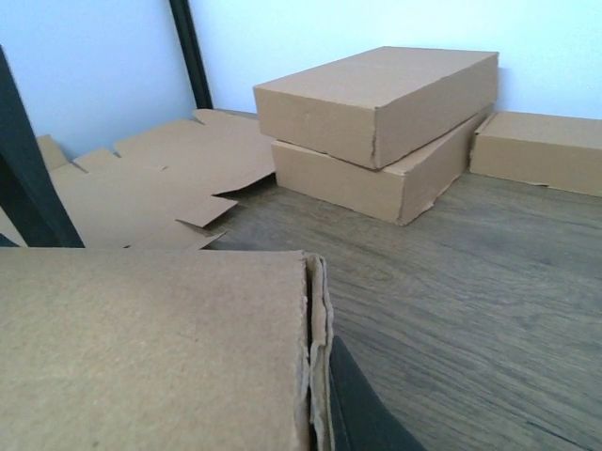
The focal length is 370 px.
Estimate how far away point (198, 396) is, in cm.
5.5
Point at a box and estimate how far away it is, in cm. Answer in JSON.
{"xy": [364, 108], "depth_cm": 33.5}
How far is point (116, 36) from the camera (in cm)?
67.8
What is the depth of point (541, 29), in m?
0.45
